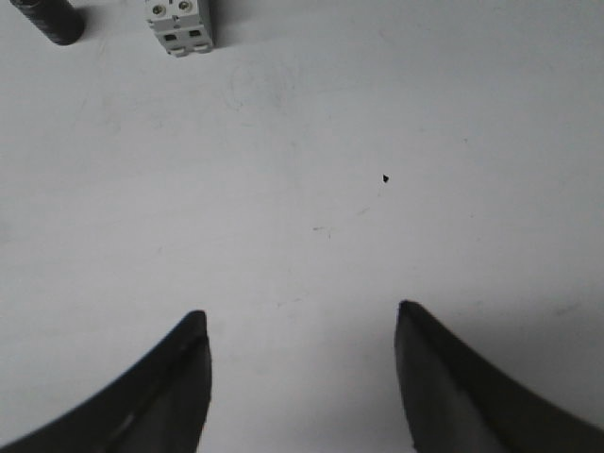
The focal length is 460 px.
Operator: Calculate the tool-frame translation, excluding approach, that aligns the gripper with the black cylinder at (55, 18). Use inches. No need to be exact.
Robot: Shift 7 inches to the left and 3 inches up.
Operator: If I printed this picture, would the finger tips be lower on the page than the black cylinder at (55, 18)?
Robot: Yes.
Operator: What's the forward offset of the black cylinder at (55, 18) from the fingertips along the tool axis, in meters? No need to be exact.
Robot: 0.26 meters ahead.
